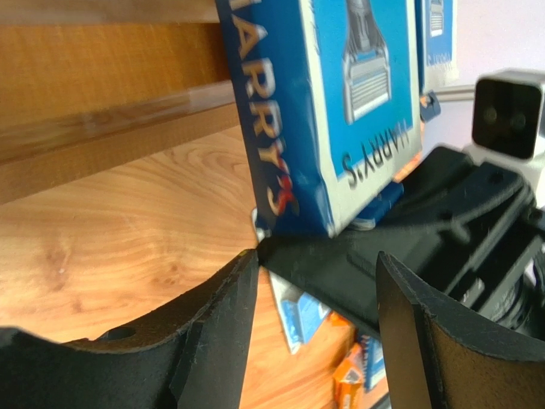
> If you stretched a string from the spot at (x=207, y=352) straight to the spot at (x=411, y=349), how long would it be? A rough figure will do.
2 inches
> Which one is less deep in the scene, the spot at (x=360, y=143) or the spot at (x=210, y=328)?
the spot at (x=210, y=328)
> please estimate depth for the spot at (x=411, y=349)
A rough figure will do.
3 inches
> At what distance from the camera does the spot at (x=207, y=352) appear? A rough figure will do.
3 inches
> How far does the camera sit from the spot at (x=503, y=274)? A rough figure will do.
7 inches
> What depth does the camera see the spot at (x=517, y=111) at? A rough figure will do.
8 inches
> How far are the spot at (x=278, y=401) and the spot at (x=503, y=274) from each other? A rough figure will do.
14 inches
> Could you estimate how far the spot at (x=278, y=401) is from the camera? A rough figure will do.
18 inches
